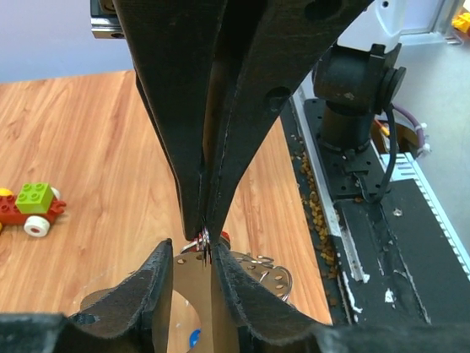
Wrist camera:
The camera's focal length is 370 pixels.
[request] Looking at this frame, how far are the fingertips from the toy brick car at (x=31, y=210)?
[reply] I estimate 33.8 centimetres.
